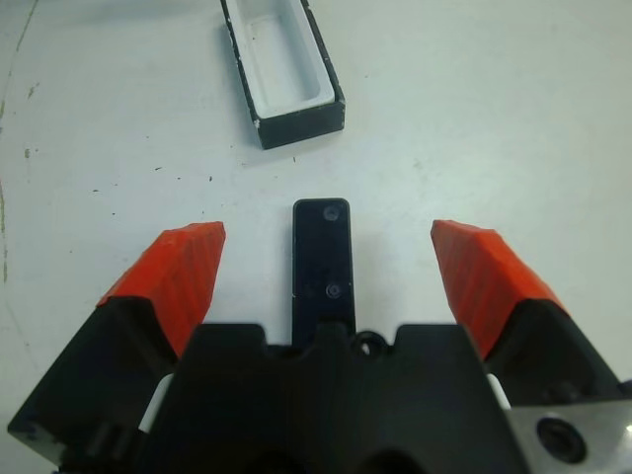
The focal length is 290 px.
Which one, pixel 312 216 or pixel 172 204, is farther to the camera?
pixel 172 204

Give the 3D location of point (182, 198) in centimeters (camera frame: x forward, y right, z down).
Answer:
(15.9, -7.8, -3.1)

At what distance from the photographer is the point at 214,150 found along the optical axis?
166 millimetres

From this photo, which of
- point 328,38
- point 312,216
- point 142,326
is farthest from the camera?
point 328,38

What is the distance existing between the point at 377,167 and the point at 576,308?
0.117 m

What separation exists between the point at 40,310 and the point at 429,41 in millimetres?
263

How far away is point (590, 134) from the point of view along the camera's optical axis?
0.159 meters

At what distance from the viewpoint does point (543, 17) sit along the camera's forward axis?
180 millimetres

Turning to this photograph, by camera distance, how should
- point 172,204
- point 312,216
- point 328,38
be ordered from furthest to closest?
point 328,38
point 172,204
point 312,216

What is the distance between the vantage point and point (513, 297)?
0.242 ft

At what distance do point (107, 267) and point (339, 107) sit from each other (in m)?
0.144

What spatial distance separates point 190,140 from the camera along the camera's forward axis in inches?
6.61

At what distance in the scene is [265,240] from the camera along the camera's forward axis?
152 mm

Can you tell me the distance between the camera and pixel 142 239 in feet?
0.506

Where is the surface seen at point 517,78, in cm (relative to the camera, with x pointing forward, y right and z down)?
(17.0, 11.2, -10.3)

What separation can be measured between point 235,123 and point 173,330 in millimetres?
132

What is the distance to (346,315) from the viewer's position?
0.412 feet

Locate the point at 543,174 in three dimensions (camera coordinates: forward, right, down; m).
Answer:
(0.154, 0.115, -0.043)

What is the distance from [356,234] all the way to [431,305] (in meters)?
0.050

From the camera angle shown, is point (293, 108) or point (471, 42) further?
point (471, 42)

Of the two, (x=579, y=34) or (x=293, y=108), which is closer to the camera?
(x=293, y=108)

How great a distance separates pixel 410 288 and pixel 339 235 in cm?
4.4

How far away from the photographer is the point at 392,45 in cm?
17.9
